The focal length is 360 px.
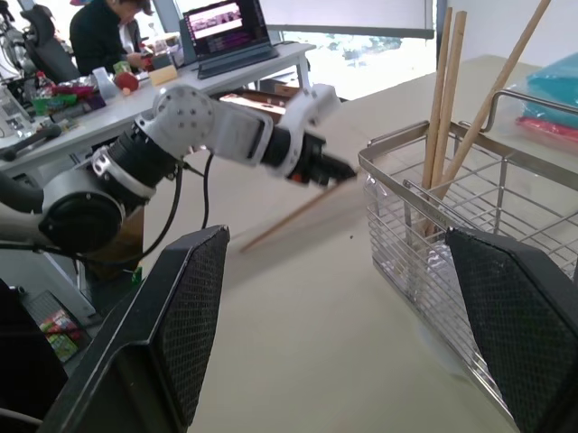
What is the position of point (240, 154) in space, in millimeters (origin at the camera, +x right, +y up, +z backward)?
(-44, 61, -355)

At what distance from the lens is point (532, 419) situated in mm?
65

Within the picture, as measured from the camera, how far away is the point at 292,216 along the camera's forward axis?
1.536ft

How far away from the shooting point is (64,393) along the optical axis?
0.05 metres

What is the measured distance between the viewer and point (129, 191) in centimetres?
33.3

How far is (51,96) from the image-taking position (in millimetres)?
1253

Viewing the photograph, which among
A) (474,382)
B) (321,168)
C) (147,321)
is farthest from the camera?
(321,168)

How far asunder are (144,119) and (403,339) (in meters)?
0.30

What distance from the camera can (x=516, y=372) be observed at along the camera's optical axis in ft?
0.23

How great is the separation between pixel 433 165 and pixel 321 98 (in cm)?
15.1

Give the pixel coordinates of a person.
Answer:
(103,37)

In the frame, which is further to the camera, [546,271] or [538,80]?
[538,80]

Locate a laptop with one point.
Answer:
(225, 27)

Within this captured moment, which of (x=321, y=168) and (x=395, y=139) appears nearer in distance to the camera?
(x=395, y=139)

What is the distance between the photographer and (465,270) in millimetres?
91

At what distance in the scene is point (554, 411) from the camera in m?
0.06

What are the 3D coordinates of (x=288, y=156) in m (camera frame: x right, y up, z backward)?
(0.004, 0.062, -0.372)

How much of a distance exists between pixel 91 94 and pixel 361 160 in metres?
1.33

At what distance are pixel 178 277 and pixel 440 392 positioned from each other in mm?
262
